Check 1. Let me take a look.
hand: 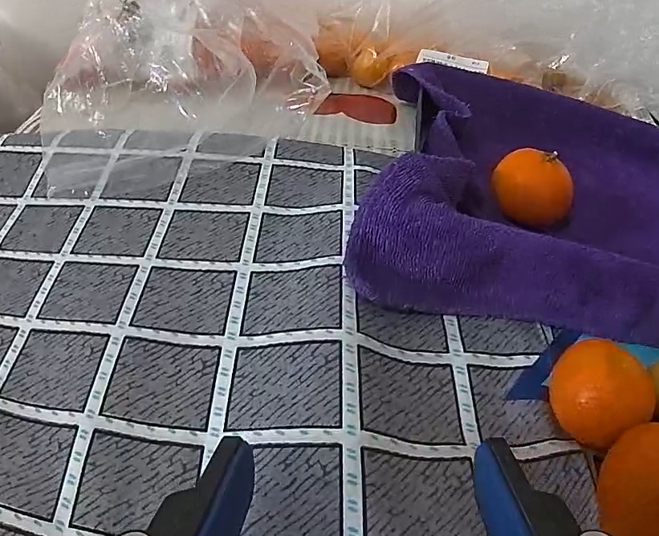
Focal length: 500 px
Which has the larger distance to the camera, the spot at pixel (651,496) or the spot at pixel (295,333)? The spot at pixel (295,333)
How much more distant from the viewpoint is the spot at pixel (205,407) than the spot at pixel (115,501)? About 2.9 centimeters
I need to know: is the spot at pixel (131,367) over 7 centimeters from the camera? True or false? True
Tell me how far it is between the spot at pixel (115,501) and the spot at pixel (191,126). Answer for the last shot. About 20.6 centimeters
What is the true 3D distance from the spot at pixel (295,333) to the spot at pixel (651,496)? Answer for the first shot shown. About 12.6 centimeters
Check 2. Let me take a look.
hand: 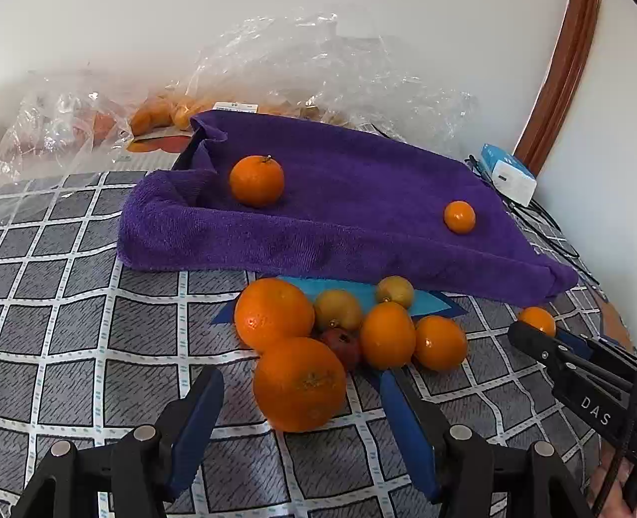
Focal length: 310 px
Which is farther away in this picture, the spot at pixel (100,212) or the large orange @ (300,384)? The spot at pixel (100,212)
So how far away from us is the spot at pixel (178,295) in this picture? About 15.9 centimeters
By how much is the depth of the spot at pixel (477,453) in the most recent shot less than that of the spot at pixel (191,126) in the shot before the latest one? 20.7 centimeters
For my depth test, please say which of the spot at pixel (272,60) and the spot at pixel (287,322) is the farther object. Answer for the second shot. The spot at pixel (272,60)
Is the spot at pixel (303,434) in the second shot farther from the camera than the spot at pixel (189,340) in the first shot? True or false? False
